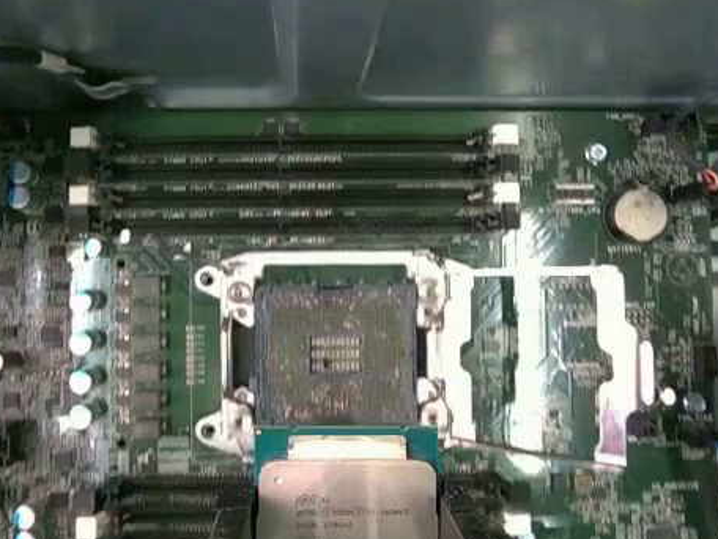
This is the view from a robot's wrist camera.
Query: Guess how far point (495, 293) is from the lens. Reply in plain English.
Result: Around 23.8 cm.
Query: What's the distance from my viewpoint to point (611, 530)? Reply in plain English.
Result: 24.0 cm, roughly.
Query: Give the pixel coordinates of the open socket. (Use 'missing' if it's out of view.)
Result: (336, 353)
